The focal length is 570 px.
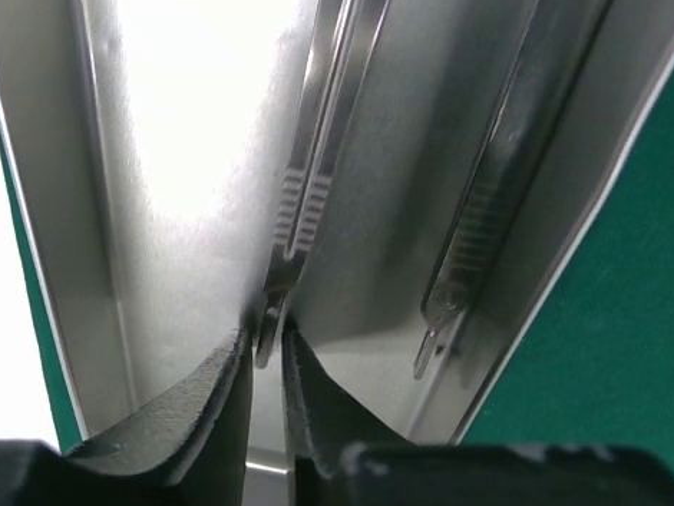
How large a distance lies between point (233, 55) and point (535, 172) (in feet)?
0.201

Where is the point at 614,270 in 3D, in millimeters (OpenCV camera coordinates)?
(59, 4, 125)

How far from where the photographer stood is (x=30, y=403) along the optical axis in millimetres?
185

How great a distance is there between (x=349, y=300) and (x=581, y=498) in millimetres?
107

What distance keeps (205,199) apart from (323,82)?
38mm

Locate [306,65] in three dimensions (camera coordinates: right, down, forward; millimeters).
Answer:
(-6, -34, 104)

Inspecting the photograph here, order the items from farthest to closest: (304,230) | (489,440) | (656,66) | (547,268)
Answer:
(489,440) > (304,230) > (547,268) > (656,66)

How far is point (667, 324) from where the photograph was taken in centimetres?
13.2

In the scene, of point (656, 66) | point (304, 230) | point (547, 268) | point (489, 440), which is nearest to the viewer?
point (656, 66)

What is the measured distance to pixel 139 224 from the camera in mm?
130

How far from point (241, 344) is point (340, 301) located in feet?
0.088

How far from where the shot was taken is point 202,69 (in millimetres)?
106

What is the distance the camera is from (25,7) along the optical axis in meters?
0.086

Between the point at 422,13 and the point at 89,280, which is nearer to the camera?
the point at 422,13

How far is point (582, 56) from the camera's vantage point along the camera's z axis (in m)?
0.098

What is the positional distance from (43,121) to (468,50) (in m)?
0.075

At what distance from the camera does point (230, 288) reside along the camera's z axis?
140 millimetres

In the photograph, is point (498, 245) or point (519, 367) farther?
point (519, 367)

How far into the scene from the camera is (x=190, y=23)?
3.97 inches

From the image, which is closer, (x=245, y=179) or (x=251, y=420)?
(x=245, y=179)

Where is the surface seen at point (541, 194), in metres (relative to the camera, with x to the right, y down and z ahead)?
(0.038, -0.011, 0.110)

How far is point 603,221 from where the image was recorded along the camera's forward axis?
117mm

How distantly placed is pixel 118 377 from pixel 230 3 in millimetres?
112
